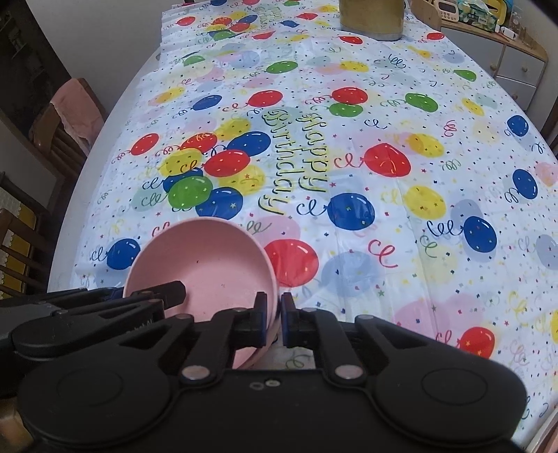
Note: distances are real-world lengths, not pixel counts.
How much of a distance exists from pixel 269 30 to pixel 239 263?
0.518 metres

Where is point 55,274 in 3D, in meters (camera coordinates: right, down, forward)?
(-0.294, 0.050, 0.255)

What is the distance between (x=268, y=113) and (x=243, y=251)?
206mm

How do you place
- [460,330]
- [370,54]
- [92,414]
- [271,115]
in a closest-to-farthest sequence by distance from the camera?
[92,414] → [460,330] → [271,115] → [370,54]

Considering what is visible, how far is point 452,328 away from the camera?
0.532 ft

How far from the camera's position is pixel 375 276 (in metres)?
0.194

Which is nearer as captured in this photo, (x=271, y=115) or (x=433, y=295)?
(x=433, y=295)

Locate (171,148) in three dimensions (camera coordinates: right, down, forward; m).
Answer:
(-0.132, -0.114, 0.304)

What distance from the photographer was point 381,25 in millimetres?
346

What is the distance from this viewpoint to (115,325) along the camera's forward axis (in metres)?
0.092

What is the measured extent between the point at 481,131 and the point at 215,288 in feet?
1.205

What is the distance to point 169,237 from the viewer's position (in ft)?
0.561

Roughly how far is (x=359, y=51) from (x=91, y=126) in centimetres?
91.2

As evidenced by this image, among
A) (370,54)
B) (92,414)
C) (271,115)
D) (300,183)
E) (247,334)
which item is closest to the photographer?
(92,414)

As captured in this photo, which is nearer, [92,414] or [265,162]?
[92,414]

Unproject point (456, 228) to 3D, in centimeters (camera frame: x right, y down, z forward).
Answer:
(16.8, -0.8, 19.7)

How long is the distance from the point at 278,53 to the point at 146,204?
1.109ft

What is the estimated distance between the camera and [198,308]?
17.8cm

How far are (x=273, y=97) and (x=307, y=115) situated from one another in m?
0.066

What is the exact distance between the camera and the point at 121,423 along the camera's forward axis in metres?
0.034

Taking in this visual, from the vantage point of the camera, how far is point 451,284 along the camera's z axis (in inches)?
7.00

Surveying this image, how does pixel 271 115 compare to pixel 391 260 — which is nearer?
pixel 391 260

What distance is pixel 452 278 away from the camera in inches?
7.07
